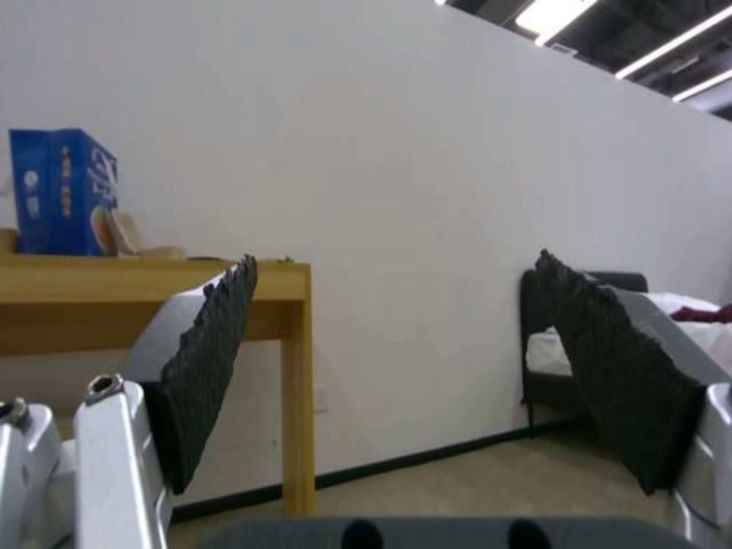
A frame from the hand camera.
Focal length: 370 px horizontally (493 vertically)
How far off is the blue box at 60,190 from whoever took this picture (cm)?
113.9
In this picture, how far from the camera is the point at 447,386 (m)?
2.104
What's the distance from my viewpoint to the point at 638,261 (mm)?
3020
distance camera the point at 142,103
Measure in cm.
154.2
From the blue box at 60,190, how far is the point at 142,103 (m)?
0.529
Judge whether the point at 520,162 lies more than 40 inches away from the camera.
yep
